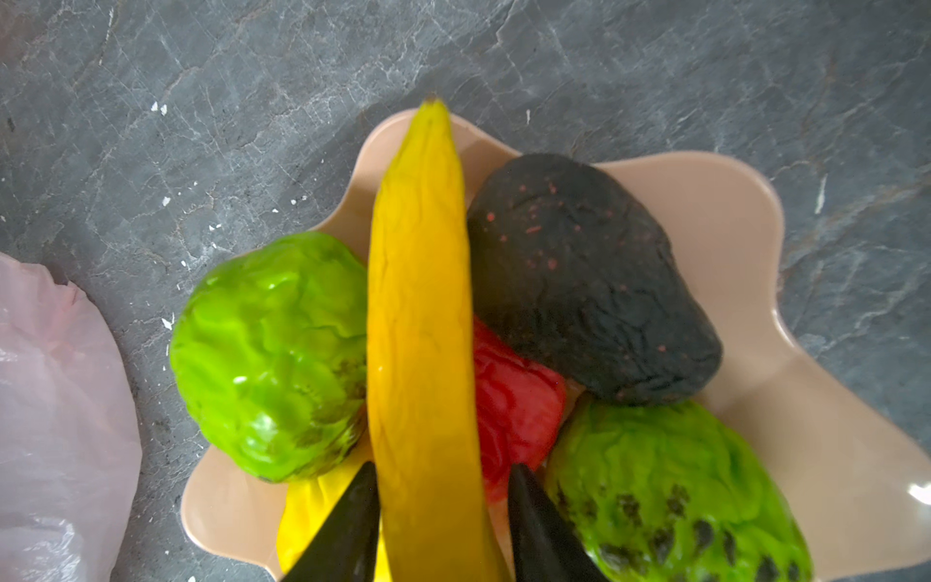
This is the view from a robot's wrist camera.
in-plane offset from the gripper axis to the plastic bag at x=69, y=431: 22.1 centimeters left, 6.4 centimeters down
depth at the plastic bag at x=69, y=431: 18.8 centimeters
